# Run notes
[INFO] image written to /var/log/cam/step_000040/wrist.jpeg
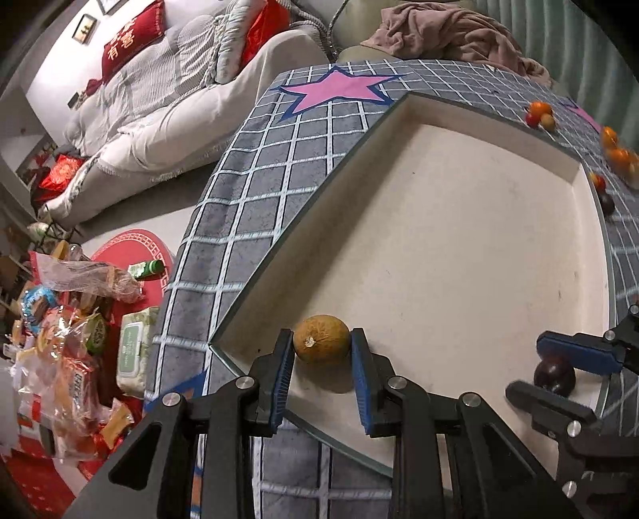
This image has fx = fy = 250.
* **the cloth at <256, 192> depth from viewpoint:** 20.8 centimetres
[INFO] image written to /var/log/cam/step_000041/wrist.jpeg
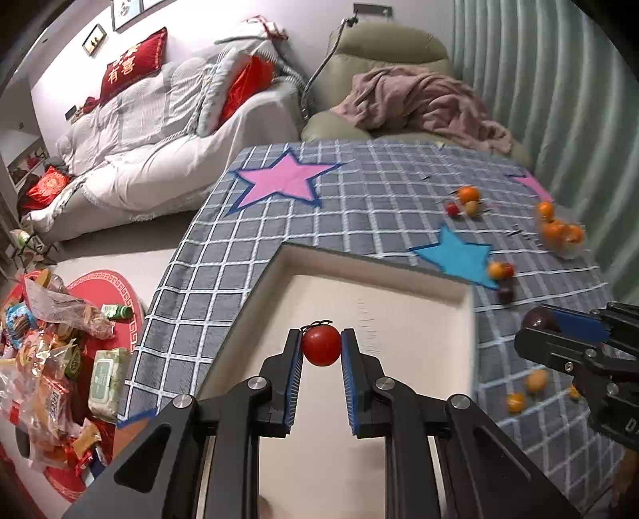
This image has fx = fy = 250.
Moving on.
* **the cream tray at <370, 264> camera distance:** 24.3 centimetres
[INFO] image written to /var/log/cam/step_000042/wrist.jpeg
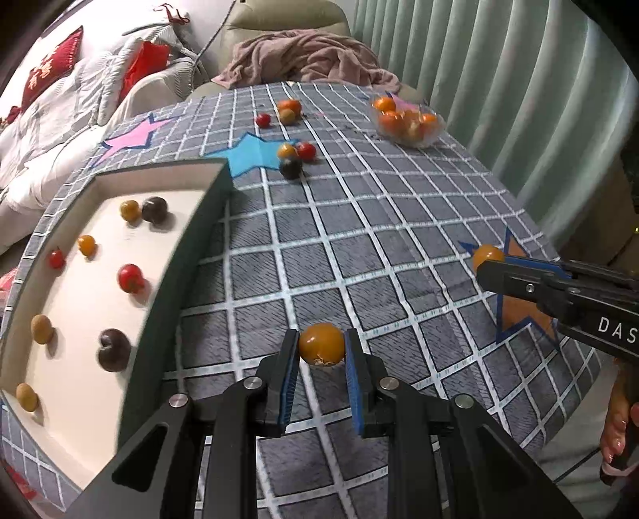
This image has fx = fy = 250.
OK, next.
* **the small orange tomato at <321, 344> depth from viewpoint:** 10.9 centimetres
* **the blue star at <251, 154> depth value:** 27.0 centimetres
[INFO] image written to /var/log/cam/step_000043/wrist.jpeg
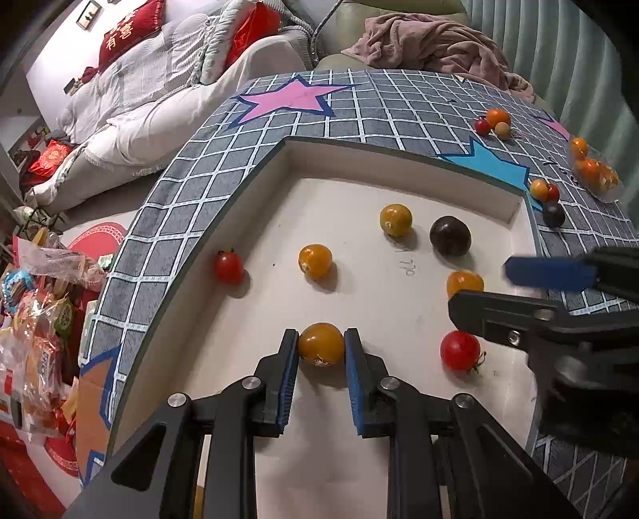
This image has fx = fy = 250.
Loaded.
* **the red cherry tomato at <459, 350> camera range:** 10.4 centimetres
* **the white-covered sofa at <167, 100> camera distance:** 76.5 centimetres
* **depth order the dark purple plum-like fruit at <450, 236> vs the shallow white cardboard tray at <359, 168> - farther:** the shallow white cardboard tray
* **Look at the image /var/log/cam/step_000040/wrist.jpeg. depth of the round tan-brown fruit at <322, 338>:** 10.7 centimetres
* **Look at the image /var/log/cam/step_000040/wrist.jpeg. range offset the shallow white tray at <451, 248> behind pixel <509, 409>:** 5.3 centimetres
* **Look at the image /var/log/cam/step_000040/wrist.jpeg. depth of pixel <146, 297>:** 43.2 centimetres
